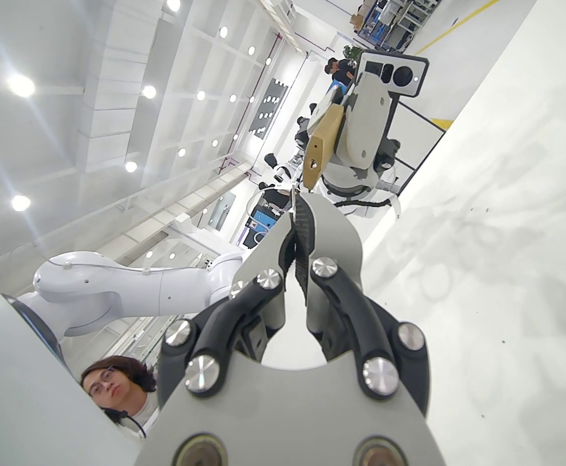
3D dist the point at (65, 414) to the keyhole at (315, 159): 39.7 cm
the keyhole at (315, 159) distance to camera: 13.7 cm
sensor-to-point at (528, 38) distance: 29.4 cm
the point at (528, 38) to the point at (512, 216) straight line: 31.6 cm
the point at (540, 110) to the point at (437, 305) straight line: 24.8 cm
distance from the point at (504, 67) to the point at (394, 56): 28.8 cm
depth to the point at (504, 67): 32.7 cm
